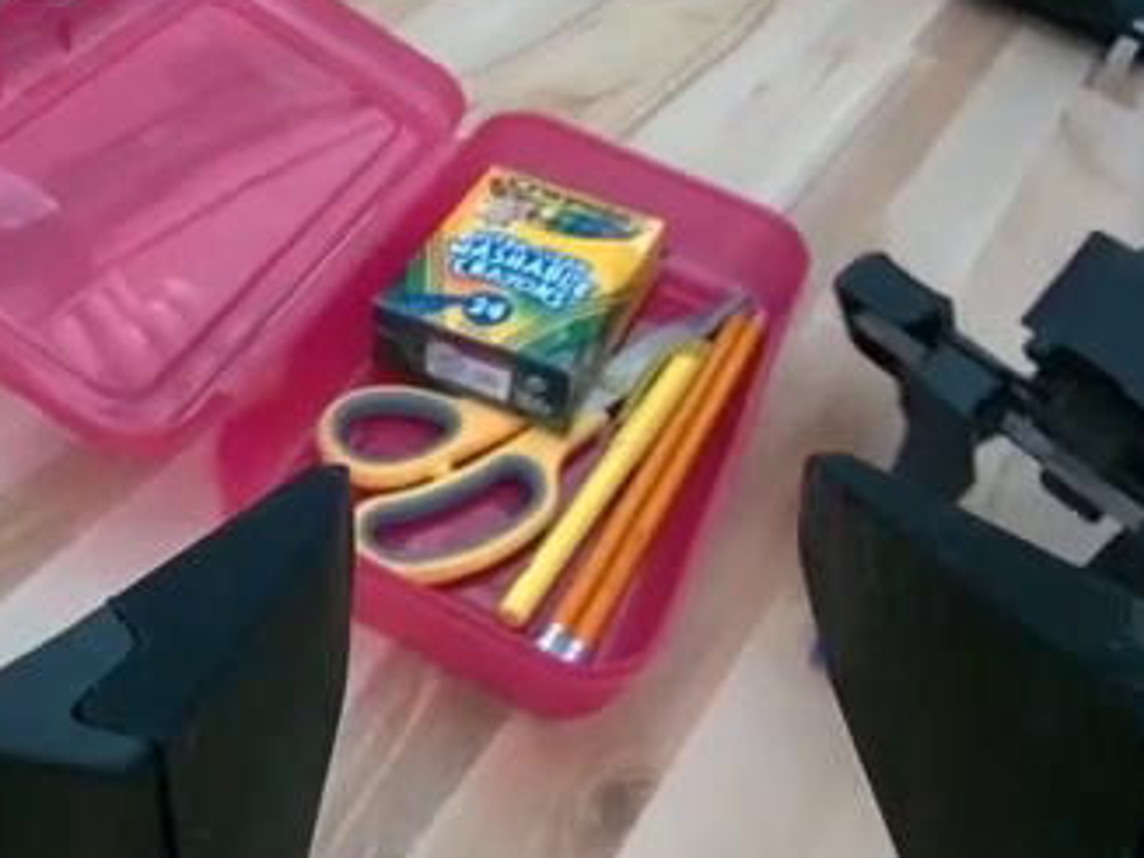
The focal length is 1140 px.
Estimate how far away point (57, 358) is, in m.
0.33
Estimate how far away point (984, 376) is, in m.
0.35
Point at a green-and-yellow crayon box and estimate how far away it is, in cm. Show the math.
Location: (505, 316)
Edge pixels: (415, 257), (620, 329)
Size in the image = sqrt((620 - 415)**2 + (329 - 257)**2) = 217 px
Physical size ~ 7.5 cm
Depth = focal length * physical size / size in the image = 1140 * 7.5 / 217 = 39.4 cm
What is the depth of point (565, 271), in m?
0.40
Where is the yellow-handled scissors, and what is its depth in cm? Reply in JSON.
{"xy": [488, 453], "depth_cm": 37.5}
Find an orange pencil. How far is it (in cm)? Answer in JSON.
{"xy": [659, 495], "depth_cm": 36.9}
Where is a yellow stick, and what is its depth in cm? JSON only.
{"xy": [645, 421], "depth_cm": 38.5}
